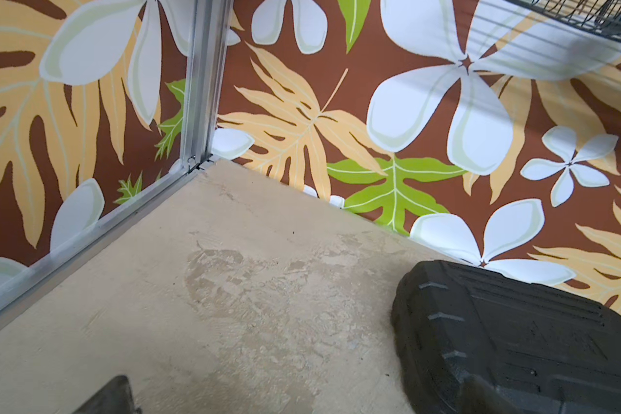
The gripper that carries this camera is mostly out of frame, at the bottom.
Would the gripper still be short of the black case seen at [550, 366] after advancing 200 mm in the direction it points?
nope

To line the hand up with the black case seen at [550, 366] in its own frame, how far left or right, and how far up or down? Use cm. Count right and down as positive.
19.3, 12.3

